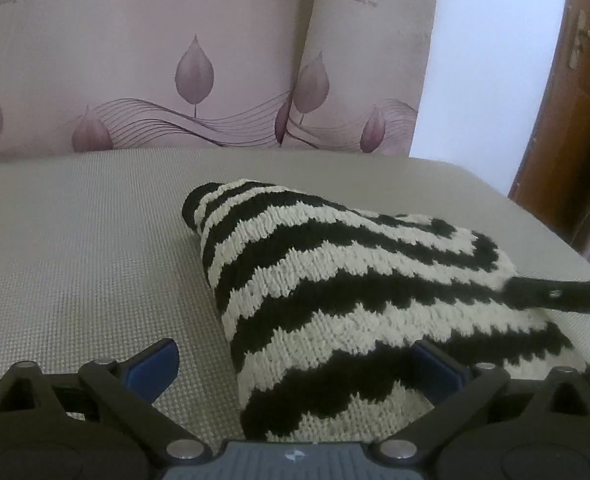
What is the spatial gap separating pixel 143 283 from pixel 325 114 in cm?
37.6

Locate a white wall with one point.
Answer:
[482, 29]

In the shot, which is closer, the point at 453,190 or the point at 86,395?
the point at 86,395

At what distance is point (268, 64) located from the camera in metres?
0.46

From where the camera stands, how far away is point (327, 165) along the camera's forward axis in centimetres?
51.1

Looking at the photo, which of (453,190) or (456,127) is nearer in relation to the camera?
(453,190)

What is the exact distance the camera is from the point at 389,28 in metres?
0.46

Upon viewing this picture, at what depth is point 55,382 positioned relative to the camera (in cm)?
7.4

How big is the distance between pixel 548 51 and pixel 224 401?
927mm

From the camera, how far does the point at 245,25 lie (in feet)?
1.36

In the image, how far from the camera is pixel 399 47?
19.28 inches

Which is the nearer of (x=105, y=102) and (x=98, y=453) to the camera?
(x=98, y=453)

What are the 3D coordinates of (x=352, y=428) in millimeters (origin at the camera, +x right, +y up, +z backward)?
(20, -65, -113)

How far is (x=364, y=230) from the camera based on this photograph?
7.98 inches

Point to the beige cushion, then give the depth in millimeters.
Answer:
(54,263), 242 millimeters

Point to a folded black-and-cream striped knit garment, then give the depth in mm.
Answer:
(346, 302), 149 mm

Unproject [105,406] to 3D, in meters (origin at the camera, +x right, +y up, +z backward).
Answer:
(-0.043, -0.037, -0.068)

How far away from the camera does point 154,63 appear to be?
1.311 ft

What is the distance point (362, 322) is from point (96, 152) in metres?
0.43

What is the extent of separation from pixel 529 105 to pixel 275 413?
2.855 ft
